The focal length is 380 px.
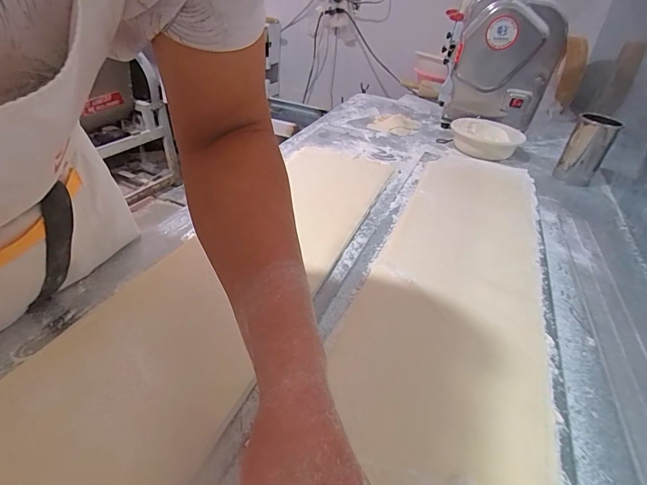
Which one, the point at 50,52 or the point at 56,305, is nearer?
the point at 50,52

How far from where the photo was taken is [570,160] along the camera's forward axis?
2.990ft

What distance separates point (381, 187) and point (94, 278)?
0.55 m

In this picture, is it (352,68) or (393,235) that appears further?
(352,68)

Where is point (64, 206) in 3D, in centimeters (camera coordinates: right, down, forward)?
(-26.2, -3.7, 38.1)

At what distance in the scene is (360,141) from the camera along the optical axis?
1.03 m

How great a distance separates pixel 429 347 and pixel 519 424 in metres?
0.11

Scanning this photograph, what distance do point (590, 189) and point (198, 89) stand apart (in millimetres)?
980

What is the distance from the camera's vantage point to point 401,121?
3.751 feet

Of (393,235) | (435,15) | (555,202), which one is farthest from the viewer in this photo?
(435,15)

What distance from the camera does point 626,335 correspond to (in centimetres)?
52.6

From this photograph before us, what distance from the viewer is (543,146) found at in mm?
1118

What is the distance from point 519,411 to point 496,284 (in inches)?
8.73

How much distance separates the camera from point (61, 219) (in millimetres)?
382

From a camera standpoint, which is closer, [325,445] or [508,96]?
[325,445]

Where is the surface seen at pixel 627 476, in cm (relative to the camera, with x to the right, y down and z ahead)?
(29.8, 22.9, 37.2)

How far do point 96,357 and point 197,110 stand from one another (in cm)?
28.9

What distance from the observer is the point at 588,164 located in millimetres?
858

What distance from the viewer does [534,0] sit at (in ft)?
3.00

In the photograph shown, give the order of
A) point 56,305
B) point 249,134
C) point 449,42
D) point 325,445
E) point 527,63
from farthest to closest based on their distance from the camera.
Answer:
point 449,42 > point 527,63 > point 56,305 > point 249,134 > point 325,445

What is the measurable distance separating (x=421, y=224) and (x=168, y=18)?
1.676ft

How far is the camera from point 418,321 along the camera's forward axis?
0.45 metres

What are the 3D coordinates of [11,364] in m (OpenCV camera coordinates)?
(-0.332, 0.130, 0.404)
